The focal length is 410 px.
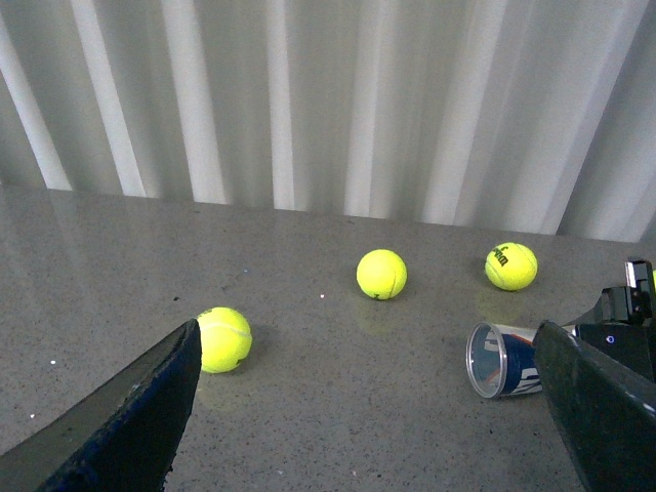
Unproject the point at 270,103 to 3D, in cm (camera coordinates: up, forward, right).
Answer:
(23.8, 65.1, -9.2)

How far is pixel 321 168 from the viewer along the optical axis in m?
0.703

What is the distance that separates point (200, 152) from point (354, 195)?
0.276 m

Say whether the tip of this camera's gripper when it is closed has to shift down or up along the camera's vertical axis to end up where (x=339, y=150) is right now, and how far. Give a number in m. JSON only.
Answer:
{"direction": "up", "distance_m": 0.191}

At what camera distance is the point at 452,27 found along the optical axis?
0.582m

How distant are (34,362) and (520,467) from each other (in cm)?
48.9

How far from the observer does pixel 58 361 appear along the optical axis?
428 mm

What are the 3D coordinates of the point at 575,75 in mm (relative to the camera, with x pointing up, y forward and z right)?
(262, 600, 367)

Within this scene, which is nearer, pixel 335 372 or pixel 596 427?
pixel 596 427

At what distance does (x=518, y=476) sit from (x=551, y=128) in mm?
522

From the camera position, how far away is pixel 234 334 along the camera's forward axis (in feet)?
1.380

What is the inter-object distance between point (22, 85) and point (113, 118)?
16.7 cm

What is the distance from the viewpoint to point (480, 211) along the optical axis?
723 millimetres

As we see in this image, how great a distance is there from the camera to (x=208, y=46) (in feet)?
2.020

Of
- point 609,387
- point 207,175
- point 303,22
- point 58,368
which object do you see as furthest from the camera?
point 207,175

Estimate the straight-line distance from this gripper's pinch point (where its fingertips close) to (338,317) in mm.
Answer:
418

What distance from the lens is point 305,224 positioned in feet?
2.353

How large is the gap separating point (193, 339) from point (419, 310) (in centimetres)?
46.9

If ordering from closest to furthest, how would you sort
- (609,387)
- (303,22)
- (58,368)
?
(609,387)
(58,368)
(303,22)

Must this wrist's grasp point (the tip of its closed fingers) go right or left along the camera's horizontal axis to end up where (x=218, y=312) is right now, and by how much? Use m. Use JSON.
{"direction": "left", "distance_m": 0.124}

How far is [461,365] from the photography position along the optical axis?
0.455m

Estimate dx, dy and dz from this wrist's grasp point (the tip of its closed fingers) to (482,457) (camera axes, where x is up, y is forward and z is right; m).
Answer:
(-0.163, 0.262, 0.129)

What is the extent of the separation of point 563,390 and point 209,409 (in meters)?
0.367

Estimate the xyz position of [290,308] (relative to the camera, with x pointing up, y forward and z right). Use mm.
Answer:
(-71, 524, -48)

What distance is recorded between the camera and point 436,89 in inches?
24.74

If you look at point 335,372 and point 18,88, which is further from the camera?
point 18,88
